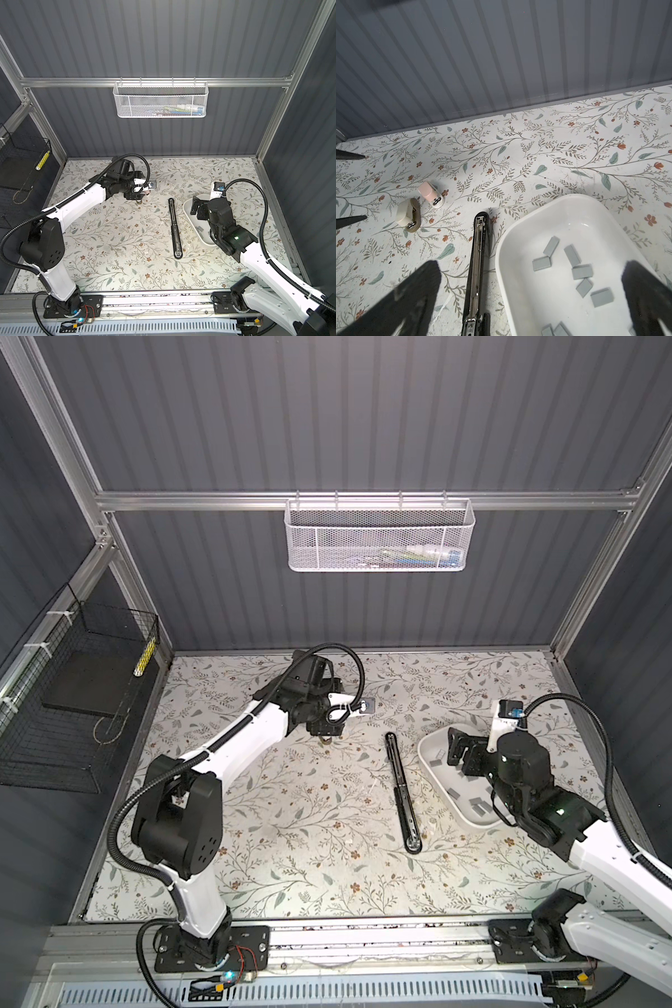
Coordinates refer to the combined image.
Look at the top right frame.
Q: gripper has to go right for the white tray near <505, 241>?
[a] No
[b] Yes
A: a
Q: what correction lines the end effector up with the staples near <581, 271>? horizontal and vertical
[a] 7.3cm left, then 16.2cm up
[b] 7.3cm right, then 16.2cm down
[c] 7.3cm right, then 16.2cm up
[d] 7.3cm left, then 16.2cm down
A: b
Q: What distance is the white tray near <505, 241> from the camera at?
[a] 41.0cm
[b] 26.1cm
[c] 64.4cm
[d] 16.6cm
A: b
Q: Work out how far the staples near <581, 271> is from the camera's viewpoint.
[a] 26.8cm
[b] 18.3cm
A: a
